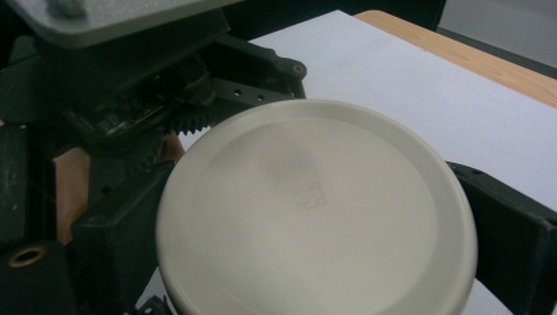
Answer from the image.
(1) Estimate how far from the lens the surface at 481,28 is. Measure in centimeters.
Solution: around 145 cm
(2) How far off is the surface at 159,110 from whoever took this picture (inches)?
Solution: around 4 in
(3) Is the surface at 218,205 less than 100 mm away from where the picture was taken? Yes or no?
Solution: yes
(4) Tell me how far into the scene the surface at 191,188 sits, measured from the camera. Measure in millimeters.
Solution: around 71 mm
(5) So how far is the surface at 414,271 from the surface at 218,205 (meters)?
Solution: around 0.05 m
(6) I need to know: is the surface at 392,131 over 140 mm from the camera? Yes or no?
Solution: no
